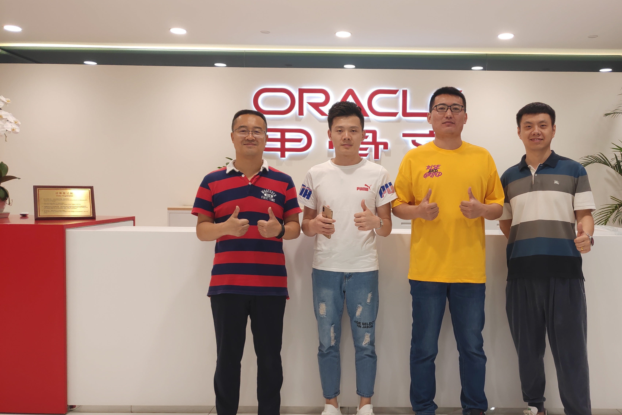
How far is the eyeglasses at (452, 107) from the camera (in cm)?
291.5
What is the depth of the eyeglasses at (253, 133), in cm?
288.2
